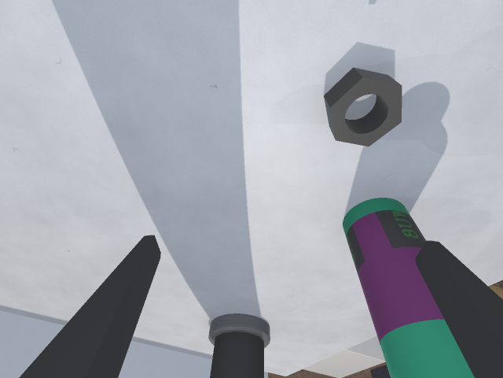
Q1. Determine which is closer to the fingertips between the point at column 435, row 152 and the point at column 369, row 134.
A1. point at column 369, row 134

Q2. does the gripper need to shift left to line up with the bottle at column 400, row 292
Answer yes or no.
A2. No

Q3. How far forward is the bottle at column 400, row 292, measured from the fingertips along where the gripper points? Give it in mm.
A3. 26

